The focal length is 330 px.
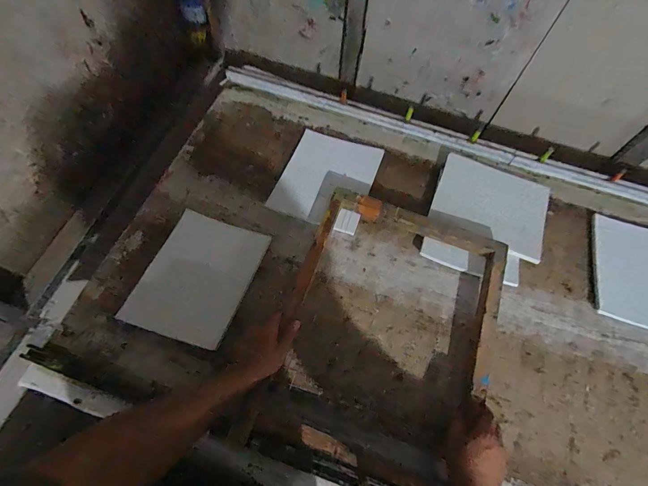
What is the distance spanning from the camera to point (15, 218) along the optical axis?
788 mm

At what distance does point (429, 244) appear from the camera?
0.76 metres

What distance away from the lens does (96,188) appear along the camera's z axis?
37.63 inches

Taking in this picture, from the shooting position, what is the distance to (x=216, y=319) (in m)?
0.67

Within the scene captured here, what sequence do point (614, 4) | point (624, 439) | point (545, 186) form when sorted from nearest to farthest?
1. point (624, 439)
2. point (545, 186)
3. point (614, 4)

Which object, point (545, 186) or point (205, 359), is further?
point (545, 186)

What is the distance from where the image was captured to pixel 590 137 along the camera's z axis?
1.13 metres

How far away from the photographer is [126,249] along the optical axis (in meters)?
0.72

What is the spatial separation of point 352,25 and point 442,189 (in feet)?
2.15

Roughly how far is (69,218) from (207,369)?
630 millimetres

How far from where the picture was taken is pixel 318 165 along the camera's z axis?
84.8cm

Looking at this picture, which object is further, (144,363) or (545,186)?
(545,186)

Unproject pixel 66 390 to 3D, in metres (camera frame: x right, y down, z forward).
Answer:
(-0.459, 0.263, 0.595)

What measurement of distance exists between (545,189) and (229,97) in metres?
0.87

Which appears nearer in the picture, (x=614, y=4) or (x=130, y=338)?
(x=130, y=338)

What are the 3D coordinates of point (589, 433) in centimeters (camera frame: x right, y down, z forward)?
(48.9, 35.2, 61.6)

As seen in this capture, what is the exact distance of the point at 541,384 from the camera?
65.6cm

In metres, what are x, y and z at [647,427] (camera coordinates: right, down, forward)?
(0.606, 0.345, 0.626)

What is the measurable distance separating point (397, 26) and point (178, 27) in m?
0.72

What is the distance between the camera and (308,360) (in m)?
0.67

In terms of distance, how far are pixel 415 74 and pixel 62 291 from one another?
1.28m

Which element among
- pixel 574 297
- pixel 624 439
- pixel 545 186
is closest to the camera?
pixel 624 439

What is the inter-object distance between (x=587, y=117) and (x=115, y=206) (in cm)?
154.4
